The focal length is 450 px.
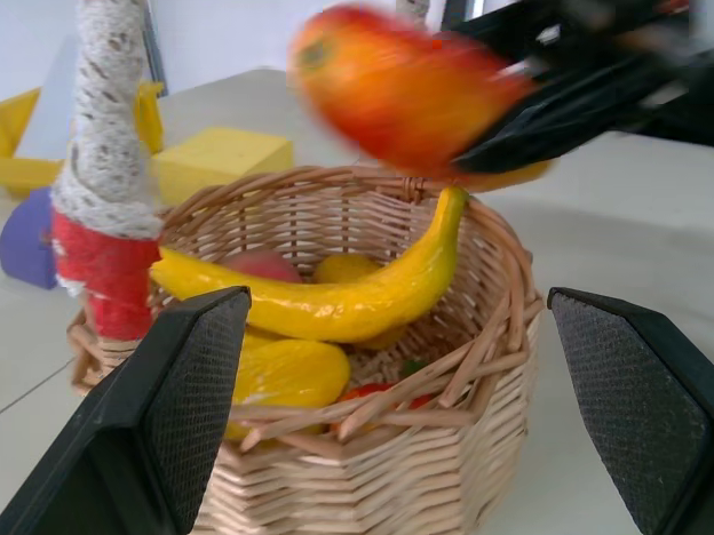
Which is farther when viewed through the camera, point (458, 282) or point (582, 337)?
point (458, 282)

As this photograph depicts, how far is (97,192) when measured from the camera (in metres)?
0.11

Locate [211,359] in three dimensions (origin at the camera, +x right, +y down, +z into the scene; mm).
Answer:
(-25, 16, 79)

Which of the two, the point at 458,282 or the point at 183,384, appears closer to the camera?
the point at 183,384

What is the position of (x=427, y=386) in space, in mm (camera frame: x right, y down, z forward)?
(22, 37, 139)

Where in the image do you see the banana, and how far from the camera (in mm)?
[338, 300], 227 mm

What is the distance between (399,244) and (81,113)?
0.20 metres

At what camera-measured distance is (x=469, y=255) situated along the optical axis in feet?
0.80

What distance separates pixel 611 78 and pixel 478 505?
0.552 feet

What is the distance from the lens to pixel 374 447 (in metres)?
0.14

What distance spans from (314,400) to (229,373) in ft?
0.39

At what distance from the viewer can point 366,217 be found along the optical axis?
0.961 ft

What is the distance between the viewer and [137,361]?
66 millimetres

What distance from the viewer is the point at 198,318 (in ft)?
0.25

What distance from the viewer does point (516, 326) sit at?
0.15 metres

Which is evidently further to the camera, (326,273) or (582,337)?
(326,273)

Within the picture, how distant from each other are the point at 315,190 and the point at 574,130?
17.8 cm

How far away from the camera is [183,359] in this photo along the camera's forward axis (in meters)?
0.07
